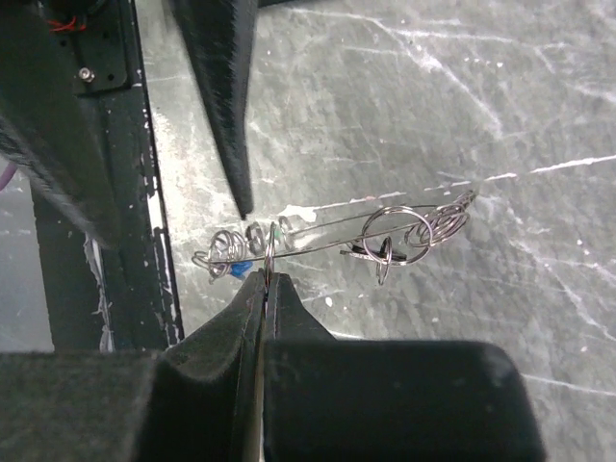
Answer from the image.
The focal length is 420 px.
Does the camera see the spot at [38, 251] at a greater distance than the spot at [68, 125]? yep
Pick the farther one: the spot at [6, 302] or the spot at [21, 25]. spot at [6, 302]
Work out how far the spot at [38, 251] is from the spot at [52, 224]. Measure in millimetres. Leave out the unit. 28
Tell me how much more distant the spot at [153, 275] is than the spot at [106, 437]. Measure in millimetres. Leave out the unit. 344
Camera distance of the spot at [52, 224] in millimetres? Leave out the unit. 371
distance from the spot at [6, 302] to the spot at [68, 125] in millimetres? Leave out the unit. 343
